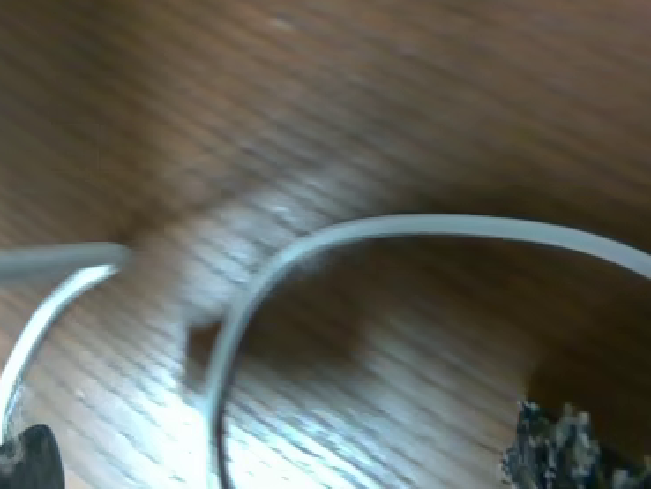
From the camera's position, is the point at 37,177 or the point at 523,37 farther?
the point at 37,177

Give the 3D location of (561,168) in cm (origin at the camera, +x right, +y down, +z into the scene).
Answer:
(3.6, -1.1, 9.2)

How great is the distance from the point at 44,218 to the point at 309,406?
0.225ft

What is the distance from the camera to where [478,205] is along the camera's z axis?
9.5 cm

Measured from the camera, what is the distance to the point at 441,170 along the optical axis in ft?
0.315

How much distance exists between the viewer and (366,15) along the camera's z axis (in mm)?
96

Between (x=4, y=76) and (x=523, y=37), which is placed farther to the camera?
(x=4, y=76)

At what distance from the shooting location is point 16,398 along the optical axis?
0.127 m

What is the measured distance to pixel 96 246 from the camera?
11.5 centimetres

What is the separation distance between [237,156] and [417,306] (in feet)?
0.137

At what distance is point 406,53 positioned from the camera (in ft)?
0.312

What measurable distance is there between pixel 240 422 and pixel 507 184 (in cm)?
6.7

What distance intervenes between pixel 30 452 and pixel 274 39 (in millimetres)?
80

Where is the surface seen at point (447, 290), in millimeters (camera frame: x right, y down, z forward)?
(20, 8, 98)

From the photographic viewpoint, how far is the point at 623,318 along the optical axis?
0.092 metres

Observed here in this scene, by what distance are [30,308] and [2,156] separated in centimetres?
3.4

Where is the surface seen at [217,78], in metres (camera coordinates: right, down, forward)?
(-0.020, -0.030, 0.104)

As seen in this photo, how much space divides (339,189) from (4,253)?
0.078 metres

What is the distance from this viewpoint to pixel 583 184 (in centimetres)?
9.1

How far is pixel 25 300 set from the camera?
123mm

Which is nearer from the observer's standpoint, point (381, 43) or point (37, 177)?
point (381, 43)
